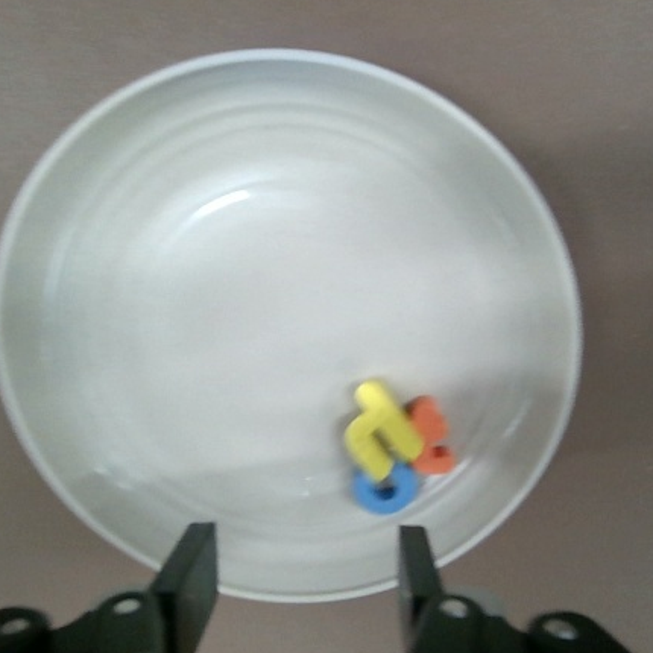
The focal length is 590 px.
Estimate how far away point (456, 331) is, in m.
0.215
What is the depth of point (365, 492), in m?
0.232
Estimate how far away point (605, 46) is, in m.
0.186
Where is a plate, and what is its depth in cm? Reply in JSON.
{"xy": [264, 231], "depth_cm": 20.5}
